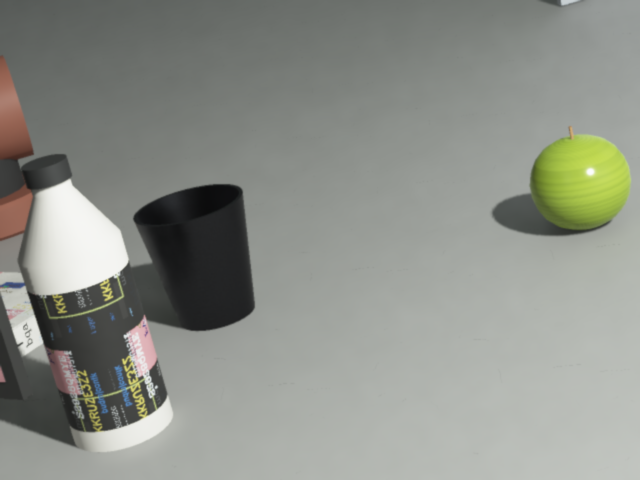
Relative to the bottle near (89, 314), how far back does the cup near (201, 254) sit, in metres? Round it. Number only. 0.16
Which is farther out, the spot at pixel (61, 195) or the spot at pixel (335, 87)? spot at pixel (335, 87)
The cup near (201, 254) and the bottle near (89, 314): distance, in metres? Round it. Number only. 0.18
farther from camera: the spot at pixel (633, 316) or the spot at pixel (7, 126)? spot at pixel (7, 126)
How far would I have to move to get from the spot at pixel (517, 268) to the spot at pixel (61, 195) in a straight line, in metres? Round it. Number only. 0.36
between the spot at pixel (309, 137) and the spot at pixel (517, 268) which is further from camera spot at pixel (309, 137)
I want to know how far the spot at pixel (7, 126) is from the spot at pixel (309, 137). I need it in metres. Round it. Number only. 0.32
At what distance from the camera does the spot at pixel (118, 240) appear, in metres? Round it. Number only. 0.96
